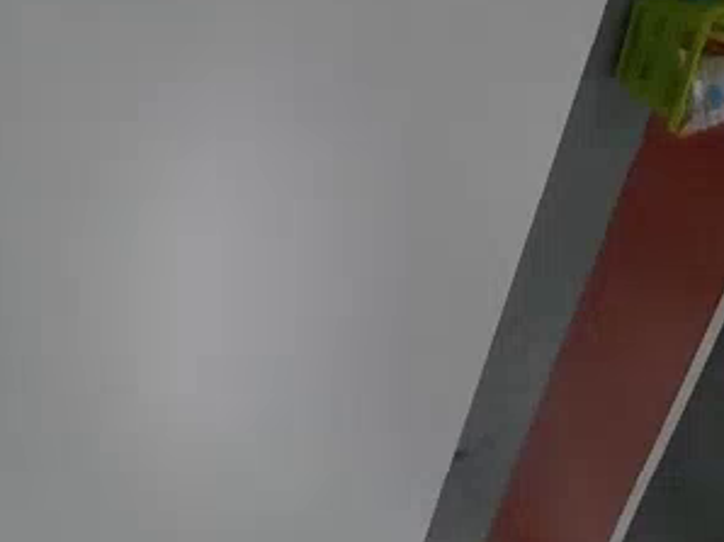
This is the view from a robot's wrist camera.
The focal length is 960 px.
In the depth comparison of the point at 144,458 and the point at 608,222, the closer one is the point at 144,458.
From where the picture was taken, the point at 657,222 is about two hundred fifty-eight centimetres away.
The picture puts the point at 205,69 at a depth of thirty-five centimetres.
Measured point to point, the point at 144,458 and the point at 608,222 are two hundred ten centimetres apart.
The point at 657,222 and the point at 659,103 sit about sixty-nine centimetres from each other.
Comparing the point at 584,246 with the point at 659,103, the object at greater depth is the point at 584,246.
